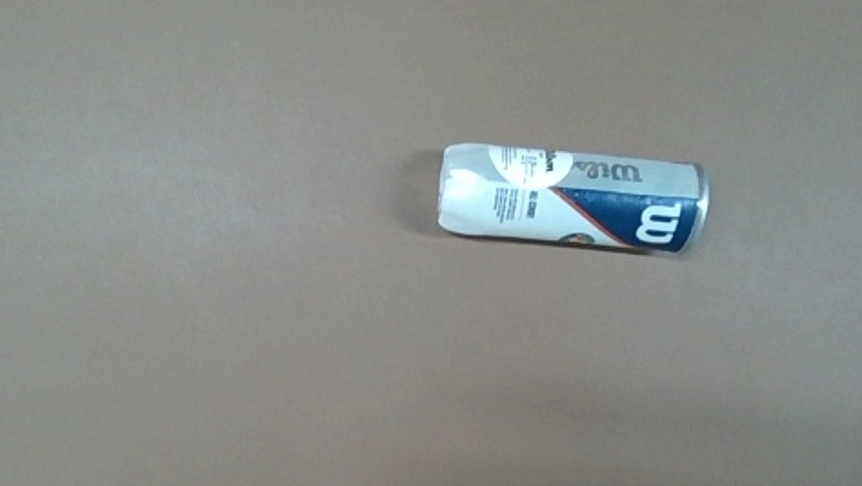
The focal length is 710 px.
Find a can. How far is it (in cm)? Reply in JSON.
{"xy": [531, 193], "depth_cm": 56.4}
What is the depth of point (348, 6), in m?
0.621
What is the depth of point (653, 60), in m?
0.628
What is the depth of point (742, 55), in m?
0.628
